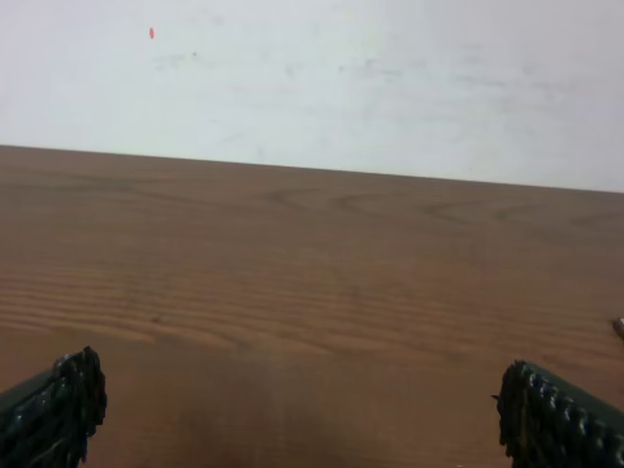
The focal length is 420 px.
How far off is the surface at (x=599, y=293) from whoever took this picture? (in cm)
41.3

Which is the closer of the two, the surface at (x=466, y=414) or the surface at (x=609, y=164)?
surface at (x=466, y=414)

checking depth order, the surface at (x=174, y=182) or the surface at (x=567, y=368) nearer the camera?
surface at (x=567, y=368)

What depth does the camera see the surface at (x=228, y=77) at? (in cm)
54.6

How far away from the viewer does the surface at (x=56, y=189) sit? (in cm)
50.6

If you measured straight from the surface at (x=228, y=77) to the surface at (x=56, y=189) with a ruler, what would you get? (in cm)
25.5

